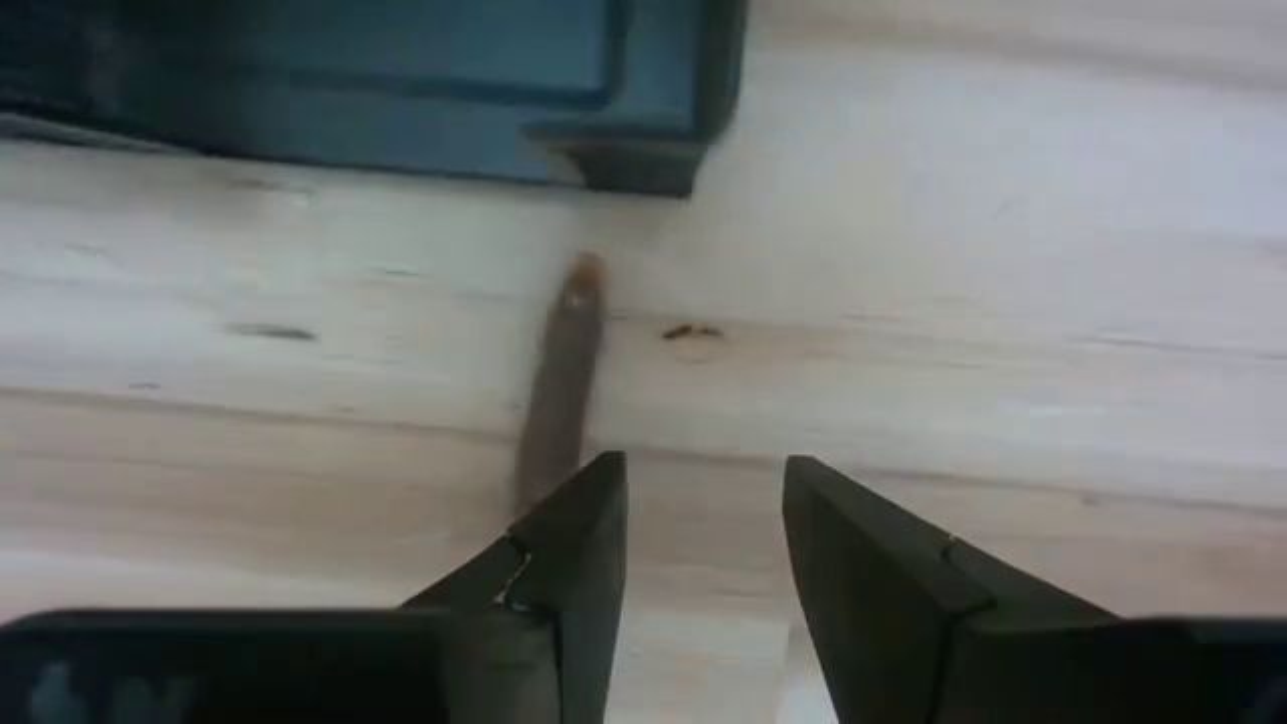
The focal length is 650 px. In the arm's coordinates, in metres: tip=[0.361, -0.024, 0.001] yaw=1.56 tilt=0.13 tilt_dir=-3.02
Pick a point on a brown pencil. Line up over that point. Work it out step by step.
Brown pencil: pixel (558, 383)
Spot straight below the gripper: (700, 438)
Error right in the image ~ -0.027 m
Error up in the image ~ 0.011 m
Image right, in the arm's axes = (cos(yaw), sin(yaw)) = (cos(1.56), sin(1.56)) = (0.011, 1.000)
Image up, in the arm's axes = (-sin(yaw), cos(yaw)) = (-1.000, 0.011)
Move = error right * image right + error up * image up = -0.027 * (0.011, 1.000) + 0.011 * (-1.000, 0.011) = (-0.011, -0.027) m
New position = tip + move = (0.361, -0.024) + (-0.011, -0.027) = (0.350, -0.051) m
Length of the move = sqrt((-0.011)**2 + (-0.027)**2) = 0.029 m
Lined up already (within 0.02 m)? 0.029 >= 0.02, so no
